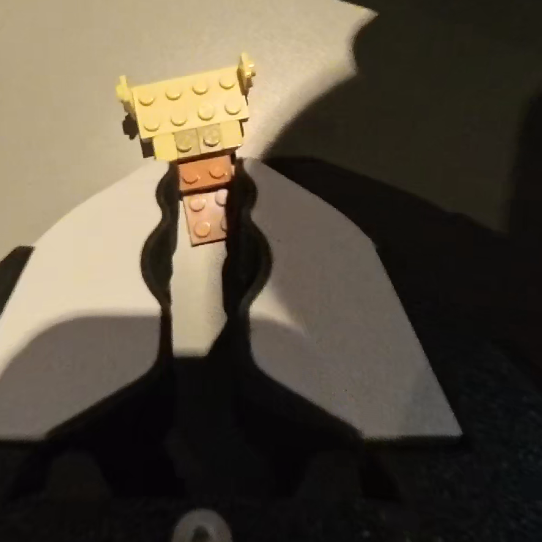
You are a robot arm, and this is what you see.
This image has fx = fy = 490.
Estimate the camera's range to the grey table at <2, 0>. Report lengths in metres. roughly 0.143 metres
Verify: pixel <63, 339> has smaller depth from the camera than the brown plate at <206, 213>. yes
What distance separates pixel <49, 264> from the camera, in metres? roughly 0.086 metres
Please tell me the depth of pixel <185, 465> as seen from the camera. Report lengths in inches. roughly 5.8 inches
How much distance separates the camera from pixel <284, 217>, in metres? roughly 0.103 metres
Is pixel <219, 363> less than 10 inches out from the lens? yes
